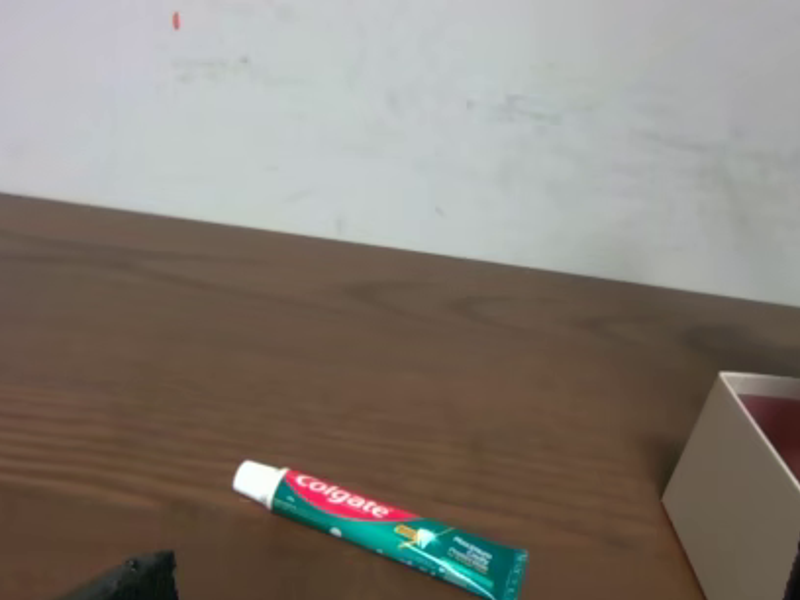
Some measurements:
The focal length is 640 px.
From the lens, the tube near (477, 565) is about 30 centimeters away.
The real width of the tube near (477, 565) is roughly 2 centimeters.
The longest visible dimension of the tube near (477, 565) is 15 centimeters.
